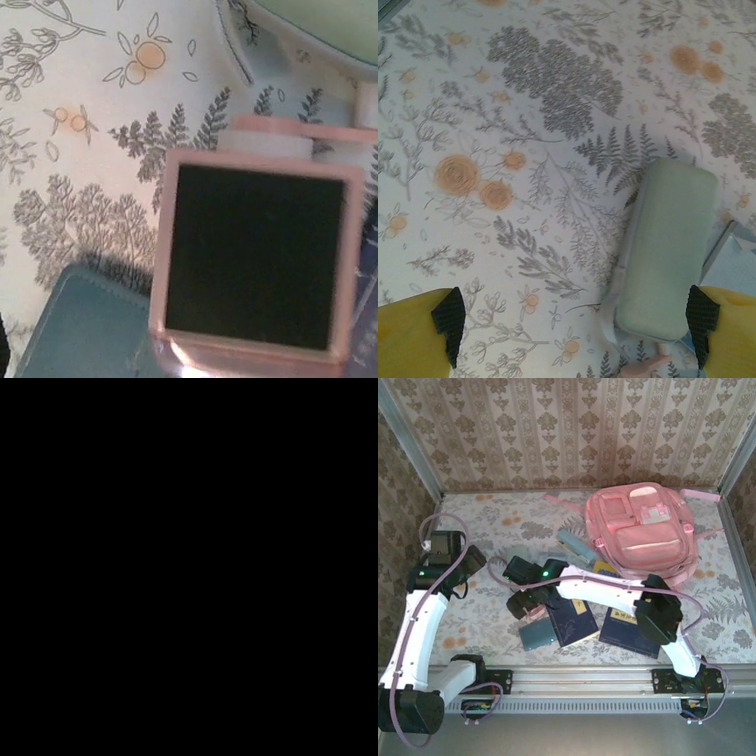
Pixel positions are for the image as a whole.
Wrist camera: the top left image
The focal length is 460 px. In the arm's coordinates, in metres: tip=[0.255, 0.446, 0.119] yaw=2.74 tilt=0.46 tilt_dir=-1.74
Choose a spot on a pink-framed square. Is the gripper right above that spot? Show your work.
Pink-framed square: at (253, 262)
Spot straight below the gripper: (223, 294)
Offset right in the image ≈ 0.008 m
Offset up in the image ≈ 0.009 m
Image right, in the arm's axes = (cos(yaw), sin(yaw)) = (cos(2.74), sin(2.74)) = (-0.920, 0.391)
Image up, in the arm's axes = (-sin(yaw), cos(yaw)) = (-0.391, -0.920)
Move = offset right × image right + offset up × image up = 0.008 × (-0.920, 0.391) + 0.009 × (-0.391, -0.920) = (-0.011, -0.005) m
Target = tip + move = (0.255, 0.446) + (-0.011, -0.005) = (0.244, 0.441) m
Distance to move = √((-0.011)² + (-0.005)²) = 0.012 m
Lined up (within 0.02 m)? 0.012 < 0.02, so yes
